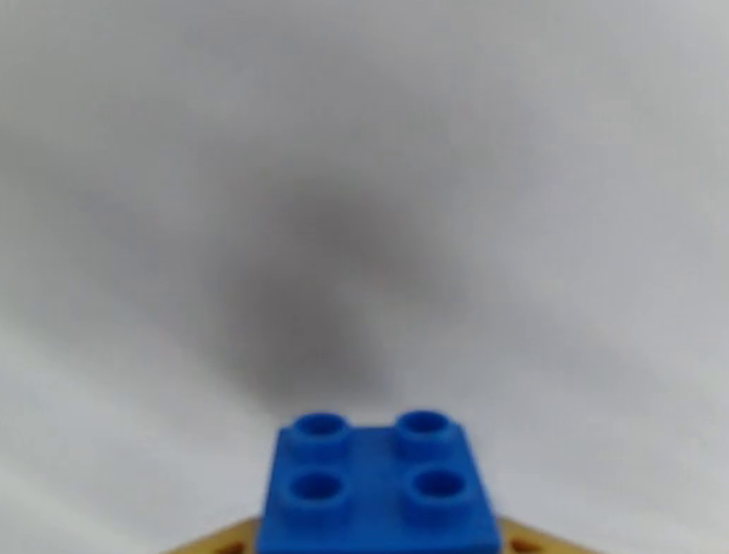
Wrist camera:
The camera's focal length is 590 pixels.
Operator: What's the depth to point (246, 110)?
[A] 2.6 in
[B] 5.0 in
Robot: B
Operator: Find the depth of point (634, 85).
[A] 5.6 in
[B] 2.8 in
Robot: A
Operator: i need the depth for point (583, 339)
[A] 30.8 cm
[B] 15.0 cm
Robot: B
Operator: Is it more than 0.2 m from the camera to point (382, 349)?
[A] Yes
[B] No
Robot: B
